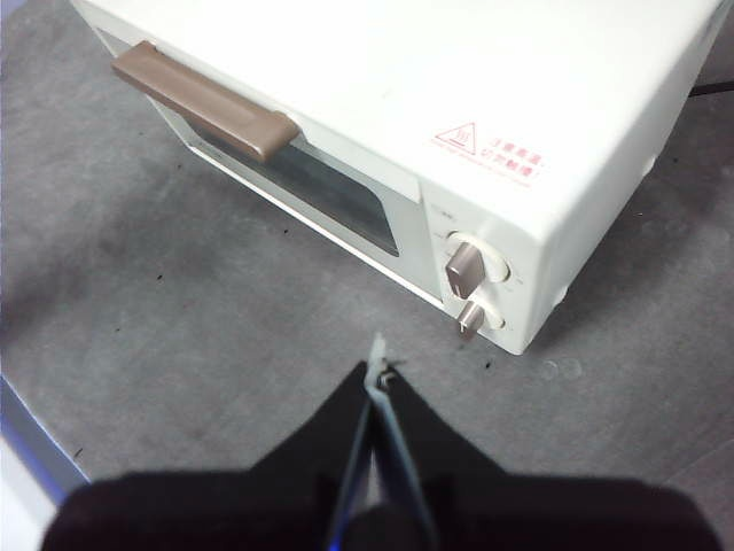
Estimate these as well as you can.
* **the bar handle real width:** 26 mm
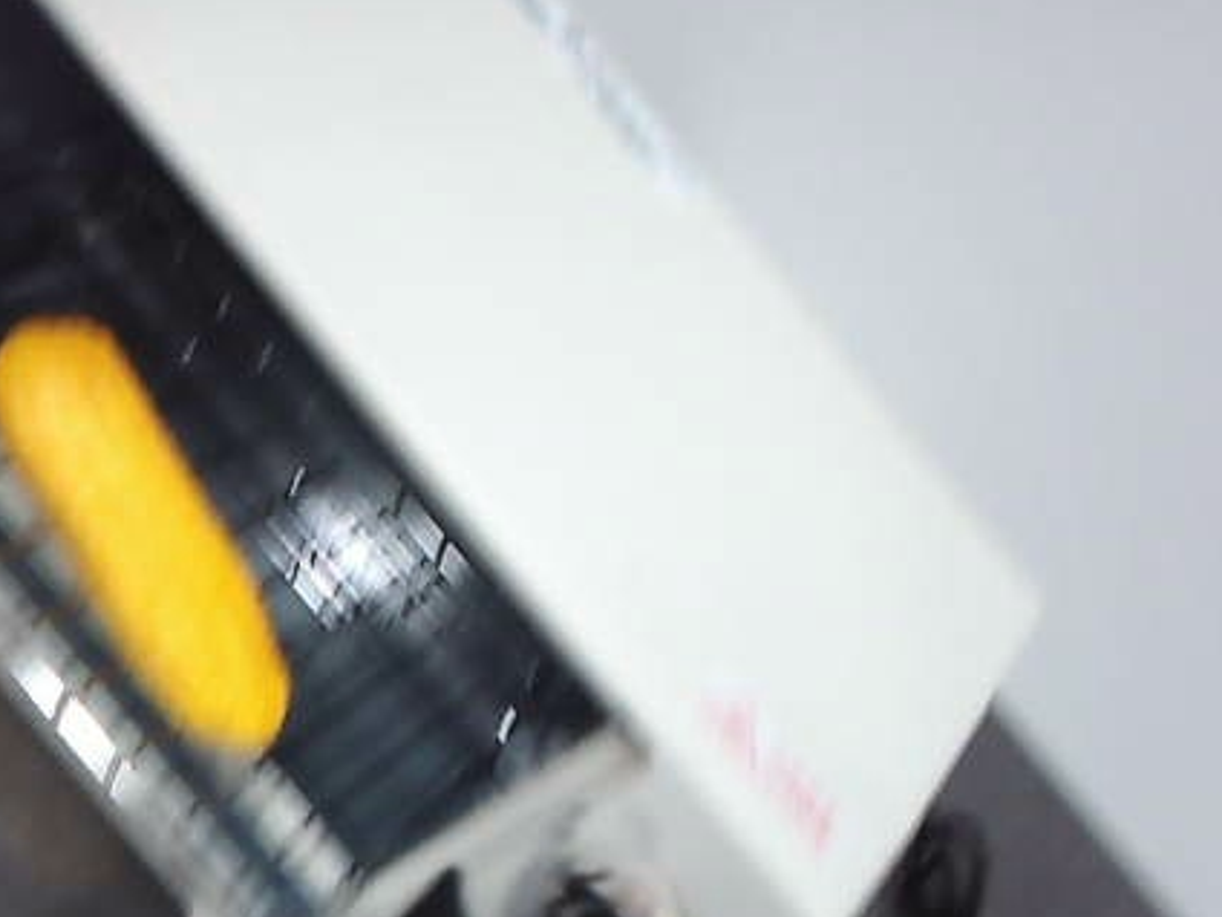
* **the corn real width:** 43 mm
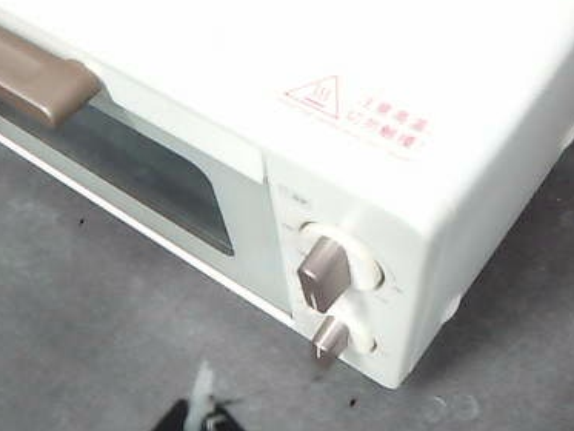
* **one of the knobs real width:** 23 mm
